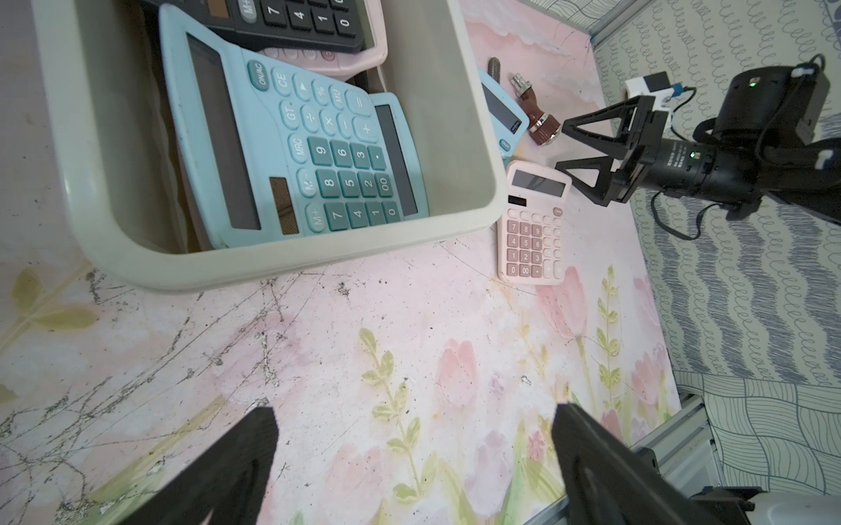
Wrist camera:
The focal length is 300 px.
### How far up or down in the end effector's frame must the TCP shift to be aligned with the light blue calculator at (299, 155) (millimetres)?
57 millimetres up

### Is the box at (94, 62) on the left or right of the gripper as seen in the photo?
left

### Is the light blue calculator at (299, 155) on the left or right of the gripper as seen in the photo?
left

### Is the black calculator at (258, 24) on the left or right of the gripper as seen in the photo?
left

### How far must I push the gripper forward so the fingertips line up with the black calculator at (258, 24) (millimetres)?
179 millimetres

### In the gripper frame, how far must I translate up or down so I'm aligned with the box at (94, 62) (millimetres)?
100 millimetres up

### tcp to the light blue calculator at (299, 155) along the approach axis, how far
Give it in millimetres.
129 millimetres

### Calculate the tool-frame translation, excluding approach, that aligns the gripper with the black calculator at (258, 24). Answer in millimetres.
105 millimetres left and 128 millimetres up

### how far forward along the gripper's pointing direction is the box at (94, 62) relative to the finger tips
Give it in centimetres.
7.6 centimetres

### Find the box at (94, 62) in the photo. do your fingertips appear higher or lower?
lower

